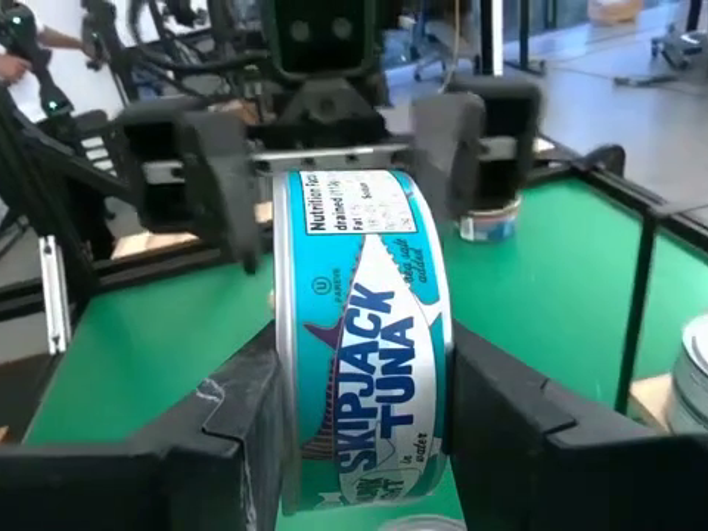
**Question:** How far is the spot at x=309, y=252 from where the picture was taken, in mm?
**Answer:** 94 millimetres.

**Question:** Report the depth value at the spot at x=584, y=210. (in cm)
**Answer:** 63.6 centimetres.

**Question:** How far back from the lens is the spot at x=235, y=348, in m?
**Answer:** 0.511 metres.

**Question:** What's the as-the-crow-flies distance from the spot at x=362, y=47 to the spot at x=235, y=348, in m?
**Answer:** 0.374 metres.

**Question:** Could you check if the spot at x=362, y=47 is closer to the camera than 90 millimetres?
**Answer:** No.

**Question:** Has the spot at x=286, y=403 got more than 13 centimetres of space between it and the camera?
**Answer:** No.

